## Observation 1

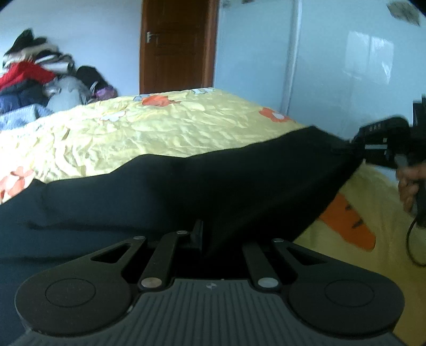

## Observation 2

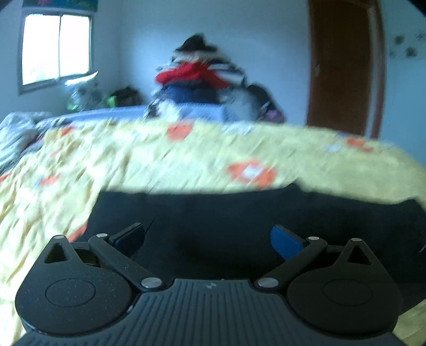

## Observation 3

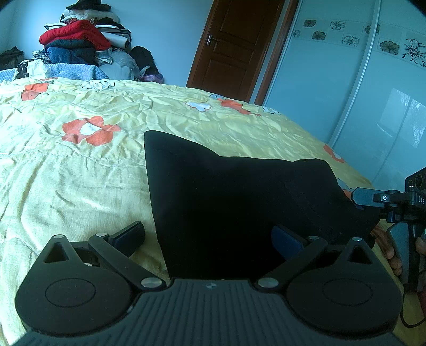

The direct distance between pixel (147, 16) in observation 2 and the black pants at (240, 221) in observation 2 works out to 121.9 inches.
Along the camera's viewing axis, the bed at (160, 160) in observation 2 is 15.6 inches out.
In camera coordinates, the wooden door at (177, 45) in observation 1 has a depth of 81.3 inches.
